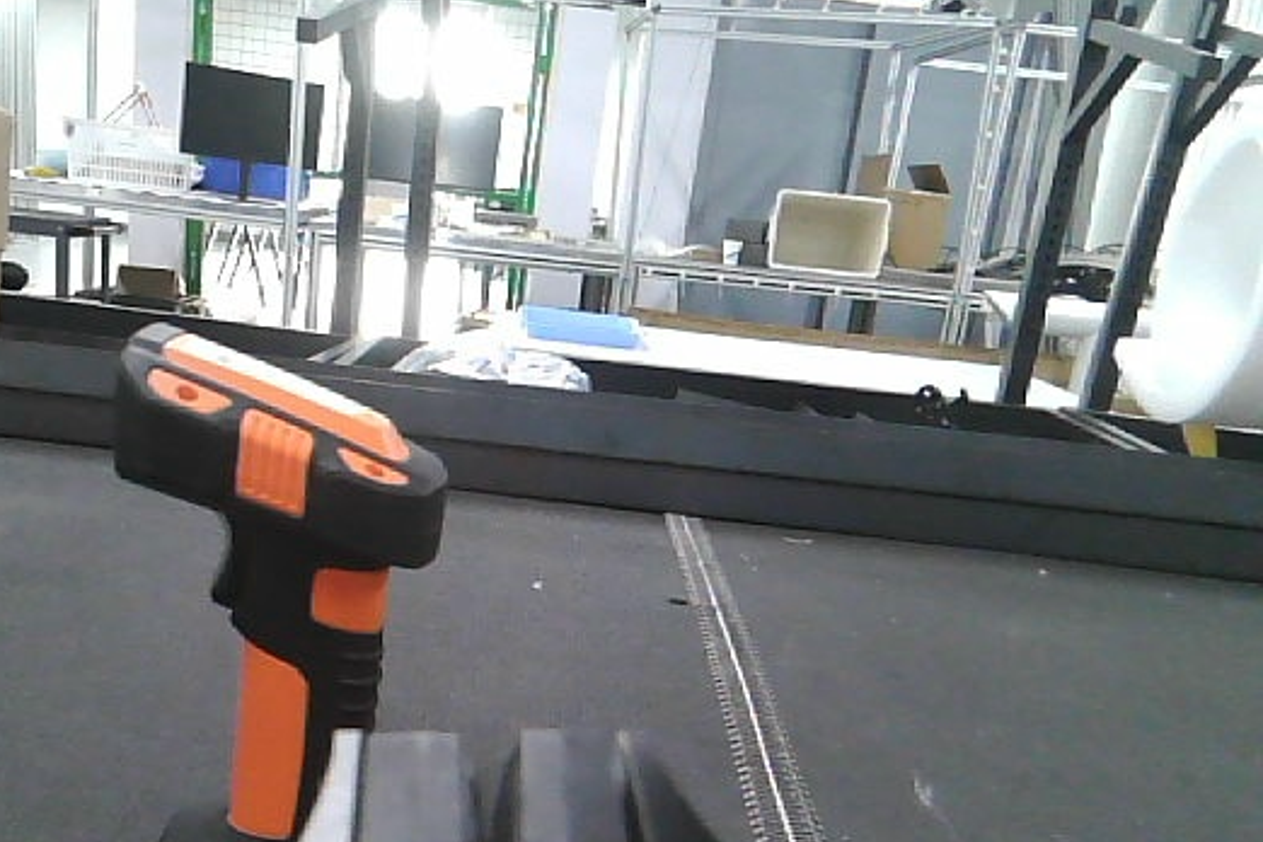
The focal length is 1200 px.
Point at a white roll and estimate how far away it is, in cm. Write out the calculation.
Position in the image: (1196, 371)
Edge pixels: (1189, 177), (1189, 419)
Apparent size = 419 − 177 = 242 px
Physical size ≈ 28.1 cm
Depth = focal length × physical size ÷ apparent size = 1200 × 28.1 ÷ 242 = 139.3 cm
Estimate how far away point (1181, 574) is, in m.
0.884
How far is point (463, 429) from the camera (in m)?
0.916
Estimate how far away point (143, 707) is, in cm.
51.8
